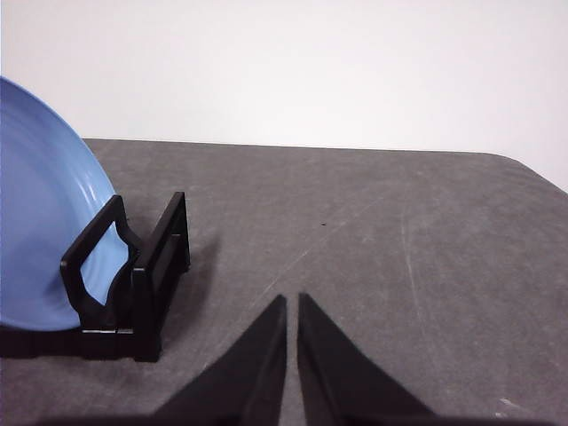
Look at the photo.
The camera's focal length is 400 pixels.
In 3D, how far are the fingertips from the blue plate at [56, 185] (metres)? Tell me briefly. -> Right now, the blue plate at [56, 185] is 0.310 m from the gripper tips.
